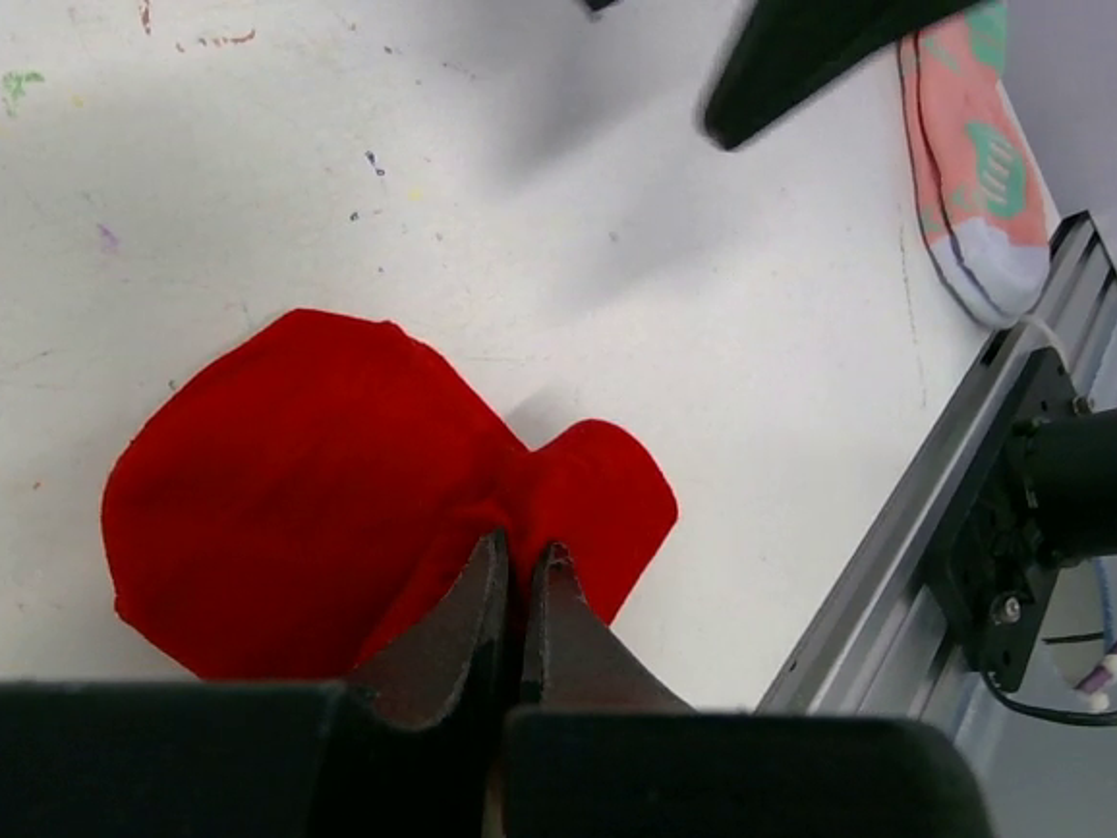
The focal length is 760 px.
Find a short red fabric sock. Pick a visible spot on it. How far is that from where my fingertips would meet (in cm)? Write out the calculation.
Where the fingertips would meet: at (529, 558), depth ≈ 14.9 cm
Short red fabric sock: at (298, 506), depth ≈ 14.2 cm
Forward = object depth - fingertip depth = 14.2 - 14.9 = -0.7 cm
Right of the fingertips ≈ -4.3 cm
Down from the fingertips ≈ -1.0 cm
Distance = √(forward² + right² + down²) = √((-0.7)² + (-4.3)² + (-1.0)²) = 4.5 cm
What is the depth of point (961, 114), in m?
0.368
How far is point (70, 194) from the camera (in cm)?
13.7
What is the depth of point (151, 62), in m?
0.151
